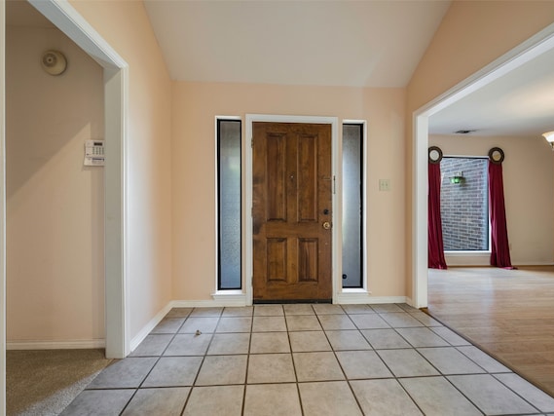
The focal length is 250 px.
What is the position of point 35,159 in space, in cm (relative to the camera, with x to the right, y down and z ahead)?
(-178, -36, 188)

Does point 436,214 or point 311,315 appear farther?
point 436,214

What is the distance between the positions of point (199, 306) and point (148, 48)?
251 cm

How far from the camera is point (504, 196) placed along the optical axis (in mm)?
4825

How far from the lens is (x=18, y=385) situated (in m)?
1.53

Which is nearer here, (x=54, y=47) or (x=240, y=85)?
(x=54, y=47)

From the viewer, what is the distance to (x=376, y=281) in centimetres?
284

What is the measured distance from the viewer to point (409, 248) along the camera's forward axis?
2792mm

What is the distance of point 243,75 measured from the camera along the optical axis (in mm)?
2668

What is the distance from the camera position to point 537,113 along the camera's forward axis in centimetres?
371

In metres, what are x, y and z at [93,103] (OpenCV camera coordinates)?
(-1.37, -0.78, 1.91)

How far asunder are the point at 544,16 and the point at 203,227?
117 inches

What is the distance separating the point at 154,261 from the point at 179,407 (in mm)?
1257

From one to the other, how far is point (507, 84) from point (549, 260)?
166 inches

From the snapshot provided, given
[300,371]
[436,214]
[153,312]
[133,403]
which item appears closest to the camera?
[133,403]

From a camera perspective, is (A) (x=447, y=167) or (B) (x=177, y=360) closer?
(B) (x=177, y=360)

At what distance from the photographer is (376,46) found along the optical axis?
8.04 ft

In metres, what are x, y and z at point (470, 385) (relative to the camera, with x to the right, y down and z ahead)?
(1.17, 1.07, 1.53)

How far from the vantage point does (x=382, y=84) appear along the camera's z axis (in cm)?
279

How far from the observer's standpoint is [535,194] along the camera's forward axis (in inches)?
191

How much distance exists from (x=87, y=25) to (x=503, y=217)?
6278 mm

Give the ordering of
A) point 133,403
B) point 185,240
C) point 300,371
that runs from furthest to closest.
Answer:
point 185,240, point 300,371, point 133,403

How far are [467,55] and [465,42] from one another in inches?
4.4
